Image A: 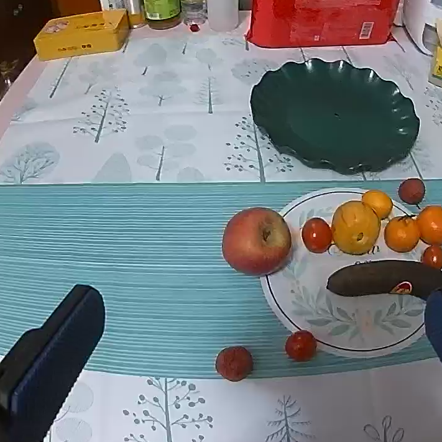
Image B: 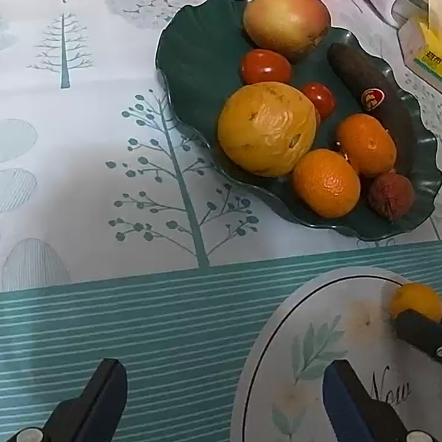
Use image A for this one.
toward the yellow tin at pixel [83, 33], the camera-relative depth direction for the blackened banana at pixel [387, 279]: farther
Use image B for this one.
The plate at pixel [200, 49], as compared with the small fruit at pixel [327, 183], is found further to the left in the image.
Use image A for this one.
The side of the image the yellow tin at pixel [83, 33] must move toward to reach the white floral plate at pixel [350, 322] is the right.
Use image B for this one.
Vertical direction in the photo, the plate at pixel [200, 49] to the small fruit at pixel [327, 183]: down.
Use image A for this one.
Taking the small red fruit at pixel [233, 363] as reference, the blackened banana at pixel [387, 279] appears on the right side in the photo.
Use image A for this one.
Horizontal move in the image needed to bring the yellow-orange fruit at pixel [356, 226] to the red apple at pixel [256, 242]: left.
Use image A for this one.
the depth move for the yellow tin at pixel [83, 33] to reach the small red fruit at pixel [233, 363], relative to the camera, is closer
